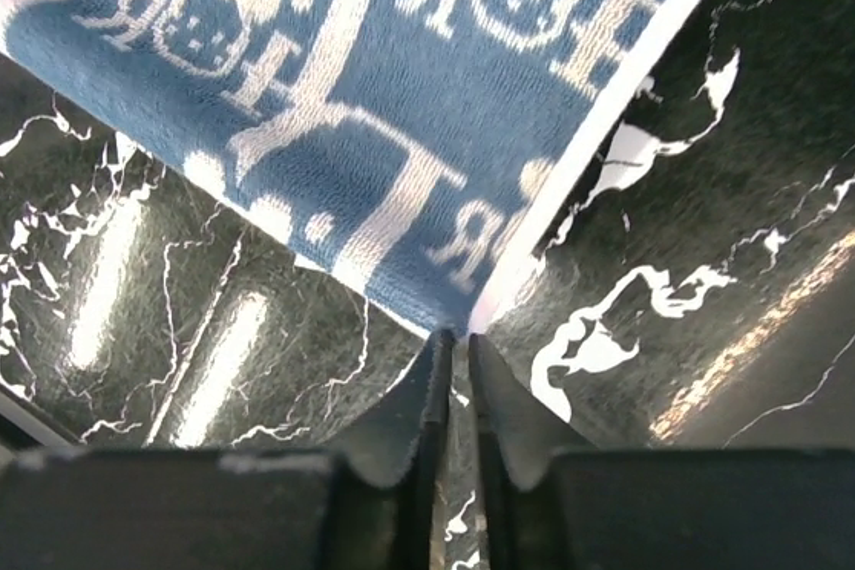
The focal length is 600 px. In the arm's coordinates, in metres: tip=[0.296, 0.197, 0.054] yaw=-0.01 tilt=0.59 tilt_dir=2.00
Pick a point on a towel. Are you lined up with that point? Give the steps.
Towel: at (393, 77)
Where the gripper would land: (467, 332)
Gap right in the image ≈ -0.027 m
Gap up in the image ≈ 0.063 m
Image right, in the arm's axes = (cos(yaw), sin(yaw)) = (cos(-0.01), sin(-0.01)) = (1.000, -0.010)
Image up, in the arm's axes = (-sin(yaw), cos(yaw)) = (0.010, 1.000)
Move = gap right * image right + gap up * image up = -0.027 * (1.000, -0.010) + 0.063 * (0.010, 1.000) = (-0.026, 0.063) m
Goal = tip + move = (0.296, 0.197) + (-0.026, 0.063) = (0.270, 0.260) m
Distance to move = sqrt((-0.026)^2 + 0.063^2) = 0.068 m
Lined up (within 0.02 m)? 0.068 >= 0.02, so no
